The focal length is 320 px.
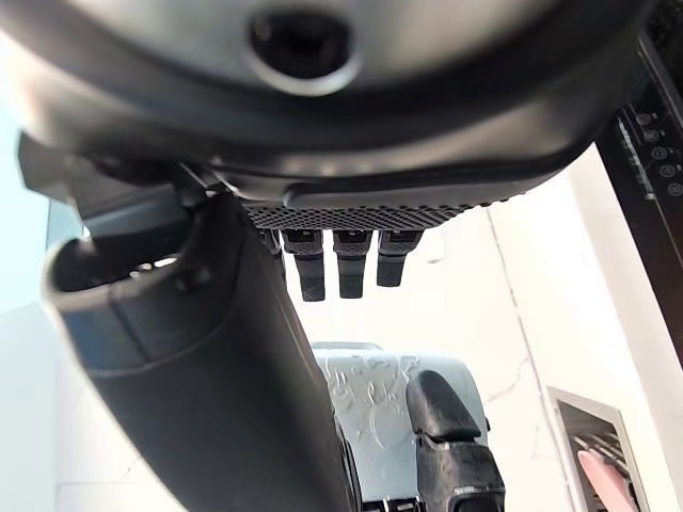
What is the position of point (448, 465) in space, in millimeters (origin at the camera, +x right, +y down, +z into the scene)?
(37, 68, 111)

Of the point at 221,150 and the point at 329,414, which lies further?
the point at 329,414

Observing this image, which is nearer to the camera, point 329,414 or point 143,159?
point 143,159

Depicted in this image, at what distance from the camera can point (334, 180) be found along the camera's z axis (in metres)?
0.064

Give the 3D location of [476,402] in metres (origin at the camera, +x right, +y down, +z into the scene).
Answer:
(0.055, 0.055, 0.132)

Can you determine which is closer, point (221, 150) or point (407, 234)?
point (221, 150)

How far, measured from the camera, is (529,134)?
6.0 cm

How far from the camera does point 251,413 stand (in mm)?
63

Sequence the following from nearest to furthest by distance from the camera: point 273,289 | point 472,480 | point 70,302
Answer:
1. point 70,302
2. point 273,289
3. point 472,480

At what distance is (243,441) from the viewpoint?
0.064 meters

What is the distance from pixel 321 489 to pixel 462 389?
0.077 m

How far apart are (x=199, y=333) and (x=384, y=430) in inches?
4.10

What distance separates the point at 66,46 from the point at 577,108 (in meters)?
0.078

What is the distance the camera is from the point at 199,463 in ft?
0.200

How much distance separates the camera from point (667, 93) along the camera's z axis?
1.144 ft

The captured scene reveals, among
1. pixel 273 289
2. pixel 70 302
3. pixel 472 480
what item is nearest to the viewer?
pixel 70 302

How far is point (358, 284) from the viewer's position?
19.2 centimetres

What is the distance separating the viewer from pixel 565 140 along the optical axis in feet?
0.198

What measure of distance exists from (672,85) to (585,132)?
46.9 centimetres

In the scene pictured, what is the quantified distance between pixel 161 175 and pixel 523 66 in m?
0.060

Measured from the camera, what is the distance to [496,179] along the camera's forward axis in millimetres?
67

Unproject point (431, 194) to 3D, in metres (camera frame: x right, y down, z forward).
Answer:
(0.020, -0.016, 0.072)

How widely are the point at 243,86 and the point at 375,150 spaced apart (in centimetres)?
2.4
